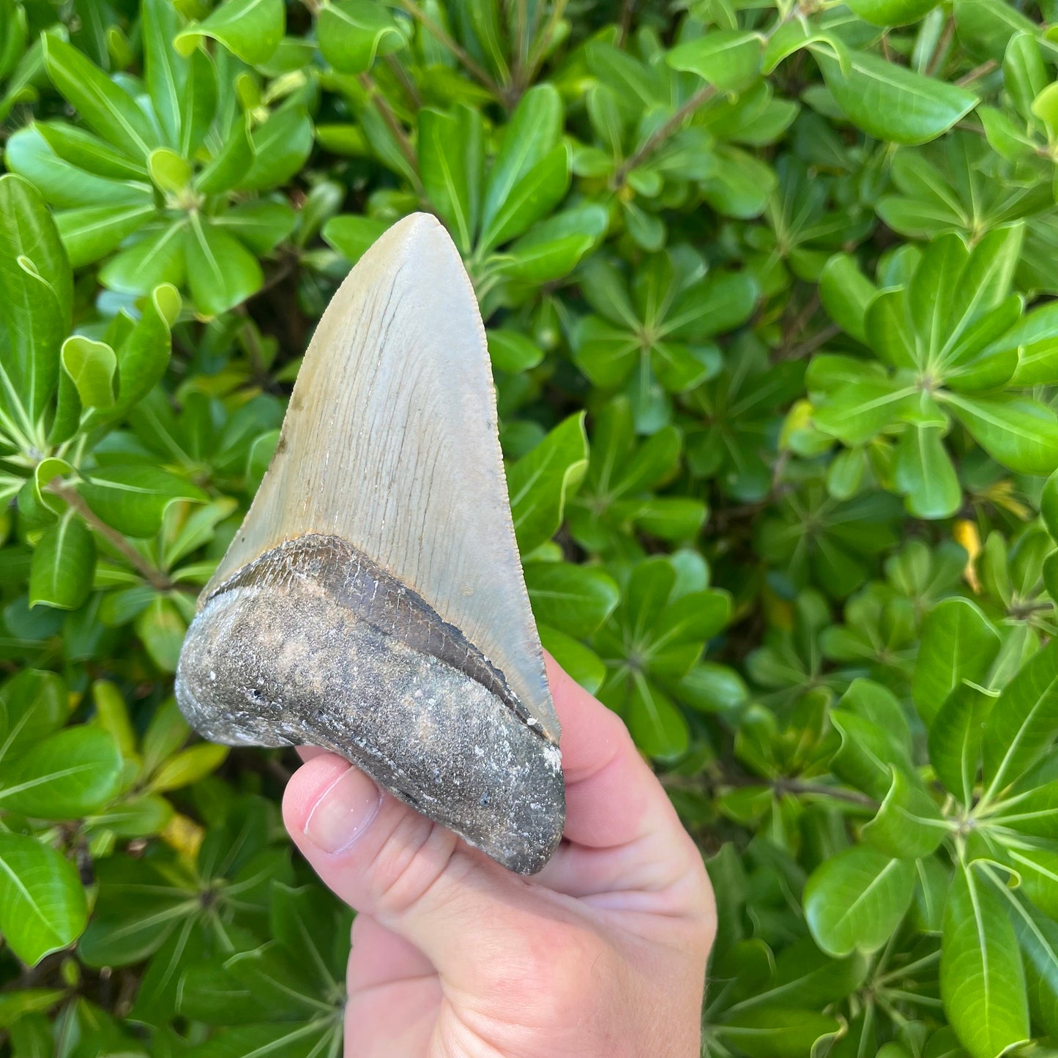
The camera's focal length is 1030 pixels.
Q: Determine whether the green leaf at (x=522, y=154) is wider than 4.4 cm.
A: no
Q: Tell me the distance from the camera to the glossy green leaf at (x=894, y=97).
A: 28.8 cm
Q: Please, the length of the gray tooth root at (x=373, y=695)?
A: 9.7 cm
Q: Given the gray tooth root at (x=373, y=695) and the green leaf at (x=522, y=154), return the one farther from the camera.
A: the green leaf
